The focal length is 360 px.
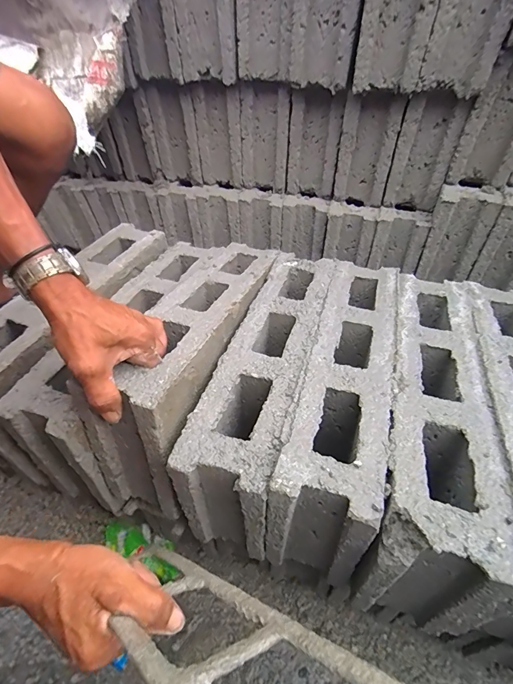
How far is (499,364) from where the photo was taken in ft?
1.34

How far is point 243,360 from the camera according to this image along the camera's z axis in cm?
42.2

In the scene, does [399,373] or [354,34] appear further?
[354,34]

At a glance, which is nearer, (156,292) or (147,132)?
(156,292)

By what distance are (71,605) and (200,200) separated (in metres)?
0.75

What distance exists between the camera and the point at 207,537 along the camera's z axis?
45.3 centimetres

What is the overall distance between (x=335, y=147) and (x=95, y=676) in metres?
0.99

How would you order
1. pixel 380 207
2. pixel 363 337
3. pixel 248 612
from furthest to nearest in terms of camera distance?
pixel 380 207
pixel 363 337
pixel 248 612

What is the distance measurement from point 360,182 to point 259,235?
24.1 cm

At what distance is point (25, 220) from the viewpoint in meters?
0.30

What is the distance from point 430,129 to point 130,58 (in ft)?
1.79

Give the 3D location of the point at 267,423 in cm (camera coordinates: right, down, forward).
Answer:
(1.1, 8.1, 36.0)

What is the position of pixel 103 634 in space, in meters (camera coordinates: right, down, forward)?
(-0.109, 0.209, 0.259)

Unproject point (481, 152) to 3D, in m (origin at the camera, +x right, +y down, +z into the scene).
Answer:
(0.378, -0.317, 0.607)

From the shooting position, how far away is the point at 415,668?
573 millimetres

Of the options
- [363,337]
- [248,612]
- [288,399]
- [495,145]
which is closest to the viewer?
[248,612]

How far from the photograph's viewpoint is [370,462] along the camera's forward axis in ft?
1.06

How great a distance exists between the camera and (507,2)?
456 millimetres

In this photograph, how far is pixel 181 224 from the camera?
874 millimetres

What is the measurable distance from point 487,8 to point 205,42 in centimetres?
41.5

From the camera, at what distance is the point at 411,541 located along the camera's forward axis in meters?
0.29

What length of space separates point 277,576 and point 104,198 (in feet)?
3.01

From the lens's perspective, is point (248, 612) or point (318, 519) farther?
point (318, 519)
